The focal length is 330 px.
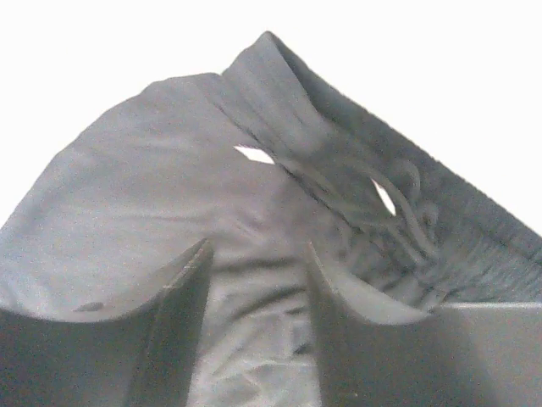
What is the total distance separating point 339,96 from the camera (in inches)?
7.18

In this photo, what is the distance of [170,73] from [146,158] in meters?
0.054

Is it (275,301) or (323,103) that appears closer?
(323,103)

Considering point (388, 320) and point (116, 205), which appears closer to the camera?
point (388, 320)

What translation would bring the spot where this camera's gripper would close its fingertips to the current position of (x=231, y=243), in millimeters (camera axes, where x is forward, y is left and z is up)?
(74, 20, -7)

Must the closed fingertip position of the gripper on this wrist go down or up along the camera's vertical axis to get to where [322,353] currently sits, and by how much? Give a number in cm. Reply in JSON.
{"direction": "down", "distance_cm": 2.6}

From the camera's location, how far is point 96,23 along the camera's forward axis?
183mm

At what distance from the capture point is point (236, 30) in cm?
17.6

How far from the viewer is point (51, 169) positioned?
9.02 inches

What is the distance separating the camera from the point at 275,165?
0.202 metres

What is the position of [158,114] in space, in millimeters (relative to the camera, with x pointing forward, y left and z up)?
(199, 68, 57)

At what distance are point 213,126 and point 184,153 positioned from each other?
0.026 metres

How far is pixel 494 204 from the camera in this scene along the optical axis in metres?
0.197

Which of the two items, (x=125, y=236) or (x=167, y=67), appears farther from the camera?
(x=125, y=236)

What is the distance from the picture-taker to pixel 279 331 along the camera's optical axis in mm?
244

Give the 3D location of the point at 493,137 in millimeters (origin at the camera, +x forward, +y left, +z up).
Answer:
(184, -124, 40)

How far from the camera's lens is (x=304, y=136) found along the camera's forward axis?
0.187 metres

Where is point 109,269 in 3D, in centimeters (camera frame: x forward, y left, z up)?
(25.3, 12.4, -4.6)

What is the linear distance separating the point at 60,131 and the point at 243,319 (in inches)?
7.14

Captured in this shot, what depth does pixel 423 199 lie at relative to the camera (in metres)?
0.196

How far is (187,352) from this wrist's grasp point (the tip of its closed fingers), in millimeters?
57

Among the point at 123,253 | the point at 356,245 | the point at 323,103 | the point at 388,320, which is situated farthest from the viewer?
the point at 123,253

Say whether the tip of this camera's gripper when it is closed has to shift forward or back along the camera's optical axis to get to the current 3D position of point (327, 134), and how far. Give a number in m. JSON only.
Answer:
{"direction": "forward", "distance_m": 0.036}

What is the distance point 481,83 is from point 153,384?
198 millimetres

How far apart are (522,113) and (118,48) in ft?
0.742

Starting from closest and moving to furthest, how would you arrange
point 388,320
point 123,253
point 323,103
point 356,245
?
point 388,320
point 323,103
point 356,245
point 123,253

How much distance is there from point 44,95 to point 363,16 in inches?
7.78
